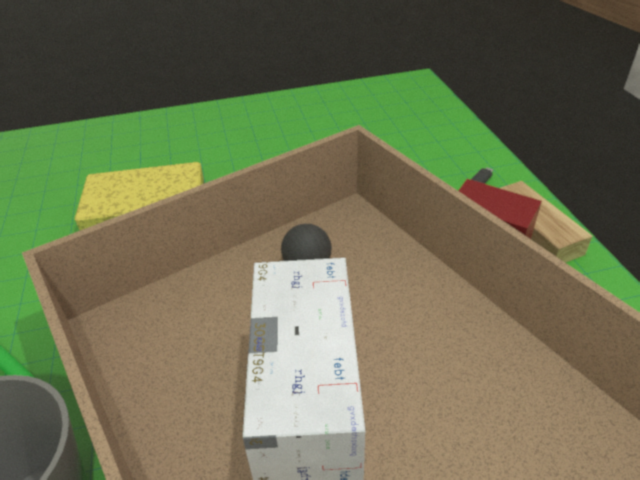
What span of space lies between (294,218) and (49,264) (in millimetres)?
214

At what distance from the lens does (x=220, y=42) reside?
3.19 m

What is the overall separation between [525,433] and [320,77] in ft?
8.62

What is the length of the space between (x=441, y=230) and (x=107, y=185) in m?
0.32

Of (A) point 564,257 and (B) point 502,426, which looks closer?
(B) point 502,426

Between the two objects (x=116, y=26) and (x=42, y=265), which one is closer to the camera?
(x=42, y=265)

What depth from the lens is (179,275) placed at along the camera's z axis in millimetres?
471

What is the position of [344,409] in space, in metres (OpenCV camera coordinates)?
(0.013, 0.088, 0.284)

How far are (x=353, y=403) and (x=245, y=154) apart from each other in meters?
0.39

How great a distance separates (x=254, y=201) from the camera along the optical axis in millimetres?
480

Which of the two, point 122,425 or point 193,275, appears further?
point 193,275

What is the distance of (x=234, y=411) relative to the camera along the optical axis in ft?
1.21

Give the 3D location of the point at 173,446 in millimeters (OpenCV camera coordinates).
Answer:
(-94, 133, 352)

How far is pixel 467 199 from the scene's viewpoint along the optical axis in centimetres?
41.9

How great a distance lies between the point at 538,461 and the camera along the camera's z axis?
0.34 m

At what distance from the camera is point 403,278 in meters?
0.46

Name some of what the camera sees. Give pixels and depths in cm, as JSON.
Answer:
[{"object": "ball", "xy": [306, 243], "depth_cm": 43.8}]

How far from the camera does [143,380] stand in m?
0.39
